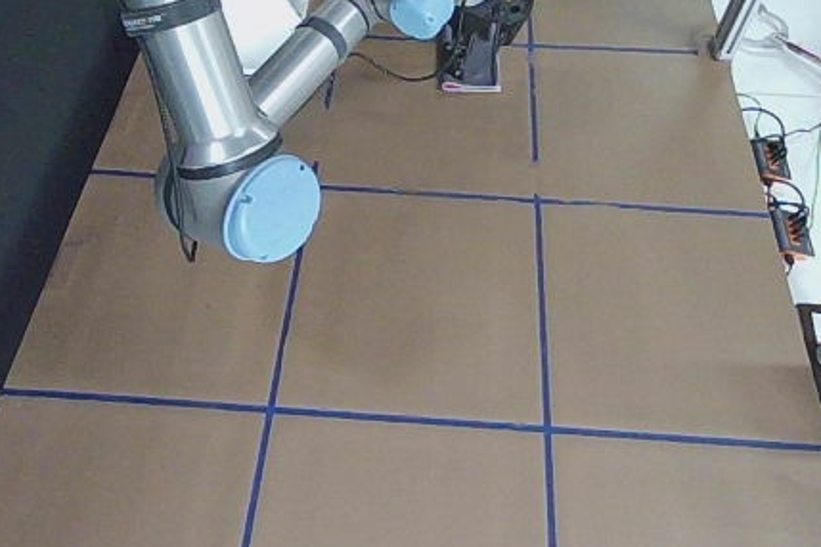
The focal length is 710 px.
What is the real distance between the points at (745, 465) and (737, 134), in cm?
62.5
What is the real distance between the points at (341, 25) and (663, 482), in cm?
76.3
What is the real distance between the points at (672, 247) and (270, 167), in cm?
75.9
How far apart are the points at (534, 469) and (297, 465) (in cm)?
32.8
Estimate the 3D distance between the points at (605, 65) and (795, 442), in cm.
76.9
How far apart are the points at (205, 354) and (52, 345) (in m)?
0.237
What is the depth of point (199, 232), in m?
0.776
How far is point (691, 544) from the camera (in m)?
0.918
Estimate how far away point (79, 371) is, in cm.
105.5
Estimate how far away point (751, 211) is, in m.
1.220
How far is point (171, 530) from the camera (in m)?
0.930
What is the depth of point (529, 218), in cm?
121.6
